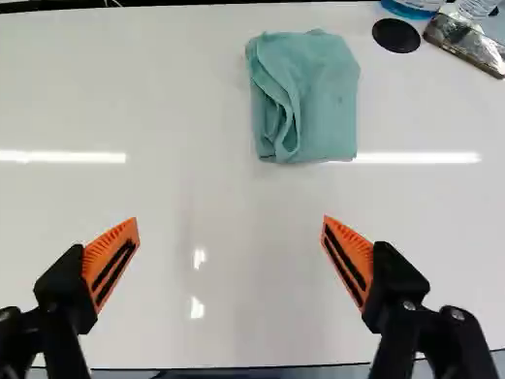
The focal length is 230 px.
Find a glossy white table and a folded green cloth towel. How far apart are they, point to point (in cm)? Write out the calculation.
Glossy white table: at (189, 124), depth: about 37.1 cm
Folded green cloth towel: at (310, 100), depth: about 35.4 cm
Gap in the image plane: about 19.1 cm
Depth gap = 37.1 - 35.4 = 1.7 cm
Distance = sqrt(gap in the image plane^2 + depth gap^2) = sqrt(19.1^2 + 1.7^2) = 19.2 cm
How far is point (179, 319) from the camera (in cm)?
27.5
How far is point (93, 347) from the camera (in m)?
0.263
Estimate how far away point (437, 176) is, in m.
0.338
